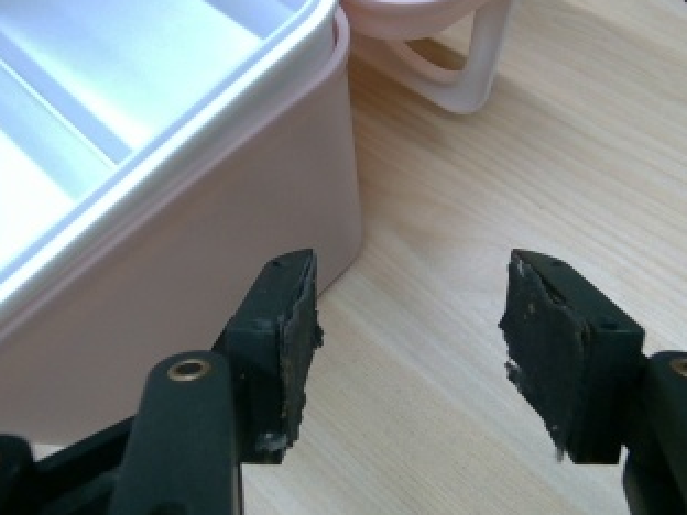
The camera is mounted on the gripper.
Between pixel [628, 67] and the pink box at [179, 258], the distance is 11.3 in.
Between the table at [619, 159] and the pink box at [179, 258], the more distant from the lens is the table.
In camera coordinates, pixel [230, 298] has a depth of 6.5 in.
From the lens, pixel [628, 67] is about 11.0 in away.
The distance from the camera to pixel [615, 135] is 10.1 in.
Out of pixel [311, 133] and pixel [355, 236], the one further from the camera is pixel [355, 236].
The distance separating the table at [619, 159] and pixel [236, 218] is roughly 8.5 in.
